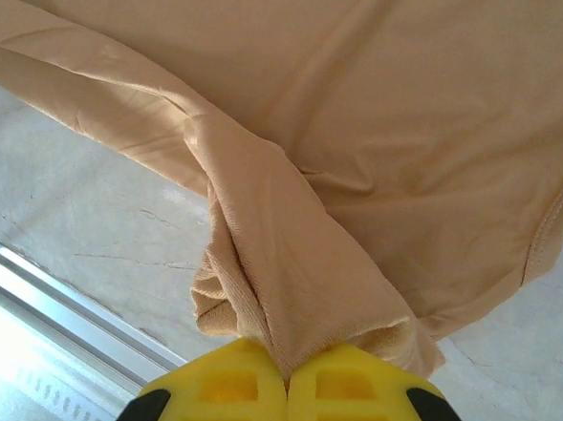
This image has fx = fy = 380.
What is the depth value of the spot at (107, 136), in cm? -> It's 25.2 cm away.
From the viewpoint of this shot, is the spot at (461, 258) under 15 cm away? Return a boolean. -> false
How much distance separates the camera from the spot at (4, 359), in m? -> 0.342 m or so.
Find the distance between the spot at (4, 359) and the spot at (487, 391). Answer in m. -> 0.398 m
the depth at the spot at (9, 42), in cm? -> Looks like 25.0 cm.
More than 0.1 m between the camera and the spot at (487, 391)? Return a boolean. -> true
